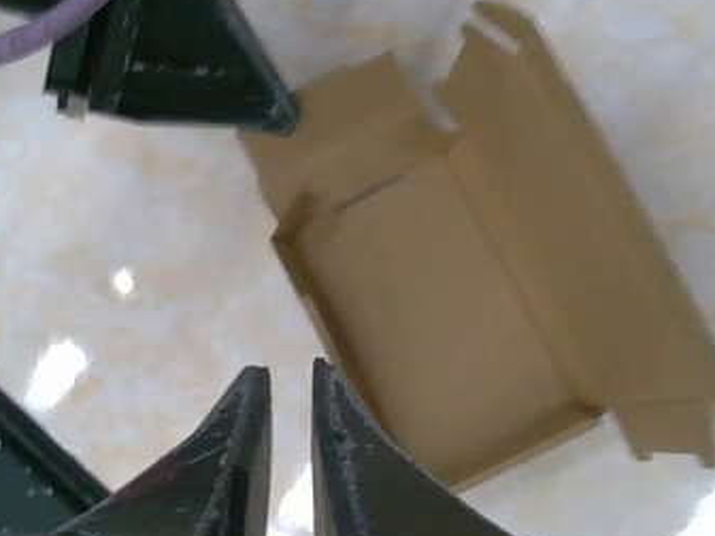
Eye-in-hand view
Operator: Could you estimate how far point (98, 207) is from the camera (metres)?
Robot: Estimated at 0.411 metres.
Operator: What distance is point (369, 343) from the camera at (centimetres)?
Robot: 37.8 centimetres.
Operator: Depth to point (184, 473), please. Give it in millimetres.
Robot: The camera is 92 millimetres from point (184, 473).
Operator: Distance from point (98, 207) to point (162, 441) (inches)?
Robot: Roughly 4.7 inches.
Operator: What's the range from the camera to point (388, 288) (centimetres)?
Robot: Approximately 37.7 centimetres.
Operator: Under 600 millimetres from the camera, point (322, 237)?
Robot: Yes.
